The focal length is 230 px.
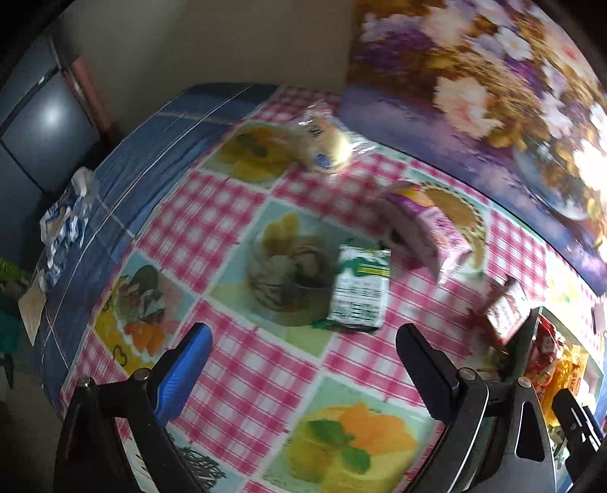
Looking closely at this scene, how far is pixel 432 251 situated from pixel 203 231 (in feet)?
0.72

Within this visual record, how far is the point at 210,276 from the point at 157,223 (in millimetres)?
111

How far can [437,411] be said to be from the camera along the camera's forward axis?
0.204 ft

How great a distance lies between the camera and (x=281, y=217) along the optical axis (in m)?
0.23

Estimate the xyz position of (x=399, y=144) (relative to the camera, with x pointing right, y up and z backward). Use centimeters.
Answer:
(12.5, 14.9, -25.5)

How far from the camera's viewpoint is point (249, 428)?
15.1 centimetres

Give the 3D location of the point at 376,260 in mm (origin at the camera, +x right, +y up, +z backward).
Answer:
(59, 0, -178)

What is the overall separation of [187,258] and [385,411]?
231 millimetres

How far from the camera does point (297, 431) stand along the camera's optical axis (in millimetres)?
149

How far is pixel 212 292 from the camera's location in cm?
20.1

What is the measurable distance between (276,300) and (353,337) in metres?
0.07

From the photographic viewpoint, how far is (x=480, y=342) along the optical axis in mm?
163

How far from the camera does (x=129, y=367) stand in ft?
0.56

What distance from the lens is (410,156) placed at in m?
0.26

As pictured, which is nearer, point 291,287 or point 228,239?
point 291,287

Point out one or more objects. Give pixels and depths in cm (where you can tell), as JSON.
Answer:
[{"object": "green snack packet", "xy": [359, 288], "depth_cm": 17.0}, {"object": "pink packet", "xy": [429, 231], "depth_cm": 17.3}, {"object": "red packet", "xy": [505, 311]}]

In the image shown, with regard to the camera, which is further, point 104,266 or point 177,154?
point 177,154

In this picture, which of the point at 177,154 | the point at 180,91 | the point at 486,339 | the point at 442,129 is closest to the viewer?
the point at 486,339
